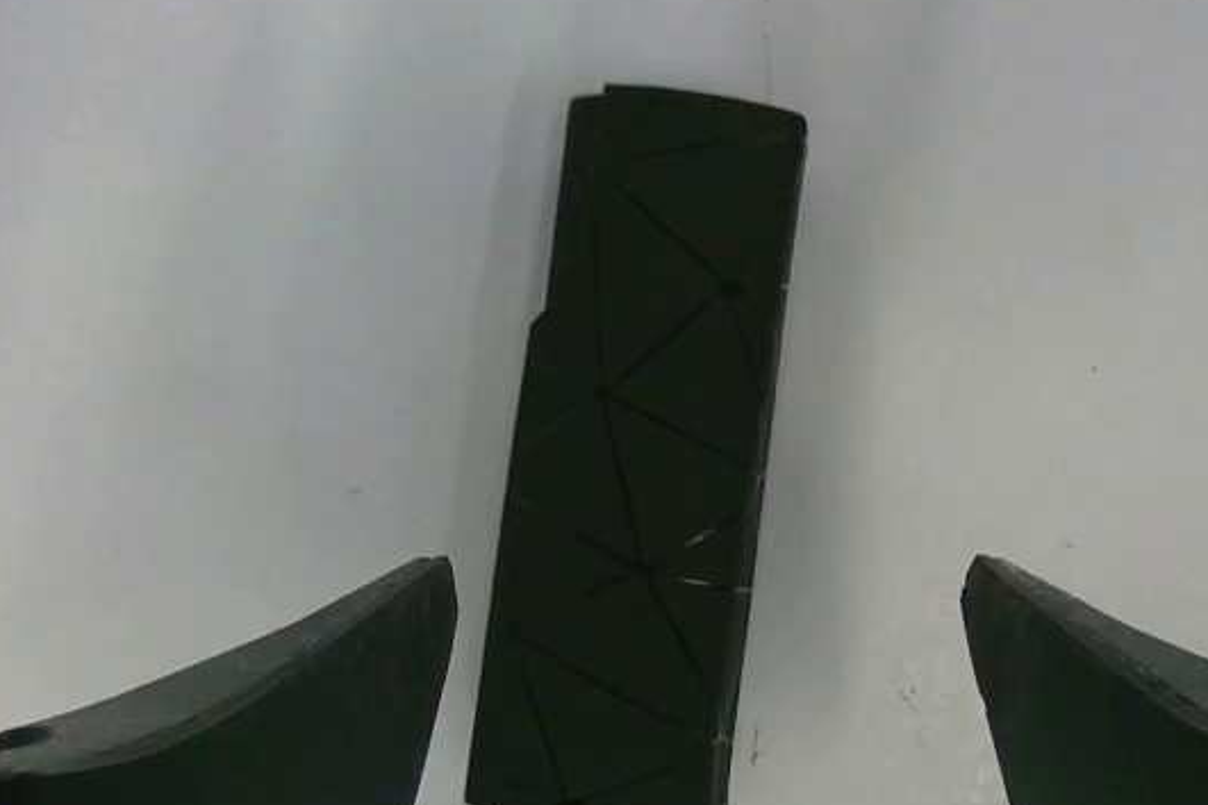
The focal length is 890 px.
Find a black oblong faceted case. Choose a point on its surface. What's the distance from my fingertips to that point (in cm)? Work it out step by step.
Where the fingertips would meet: pixel (706, 582), depth ~ 14.9 cm
Black oblong faceted case: pixel (658, 385), depth ~ 18.8 cm
Ahead = object depth - fingertip depth = 18.8 - 14.9 = 3.9 cm
Right of the fingertips ~ -1.0 cm
Down from the fingertips ~ -3.7 cm
Total distance = sqrt(ahead**2 + right**2 + down**2) = sqrt(3.9**2 + (-1.0)**2 + (-3.7)**2) = 5.5 cm
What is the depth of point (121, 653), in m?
0.22
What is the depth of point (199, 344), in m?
0.22
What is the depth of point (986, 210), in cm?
21.9
